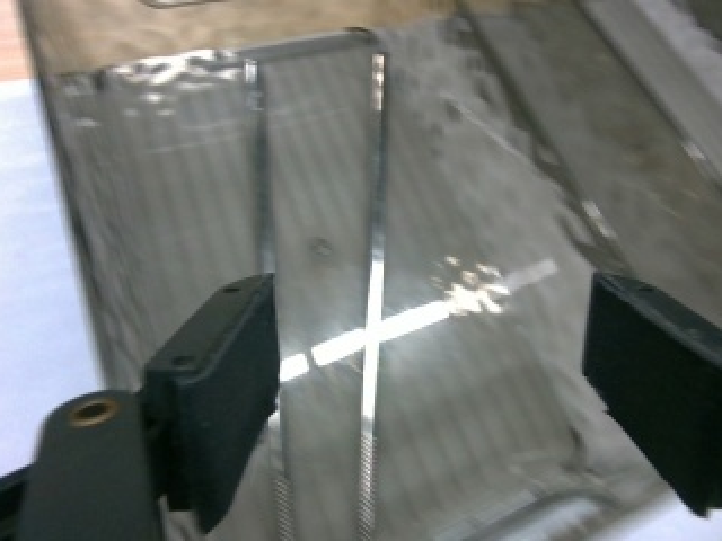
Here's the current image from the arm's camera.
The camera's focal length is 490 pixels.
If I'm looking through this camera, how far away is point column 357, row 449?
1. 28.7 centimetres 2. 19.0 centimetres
2. 19.0 centimetres
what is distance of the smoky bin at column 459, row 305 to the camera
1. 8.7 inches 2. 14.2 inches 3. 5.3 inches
1. 8.7 inches
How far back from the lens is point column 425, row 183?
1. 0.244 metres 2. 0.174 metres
1. 0.244 metres
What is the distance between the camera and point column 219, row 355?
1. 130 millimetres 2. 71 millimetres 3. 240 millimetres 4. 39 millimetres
2. 71 millimetres
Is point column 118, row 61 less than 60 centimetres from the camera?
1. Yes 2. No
1. Yes
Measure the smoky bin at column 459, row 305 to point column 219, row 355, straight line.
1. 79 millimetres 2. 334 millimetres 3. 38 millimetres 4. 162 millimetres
4. 162 millimetres
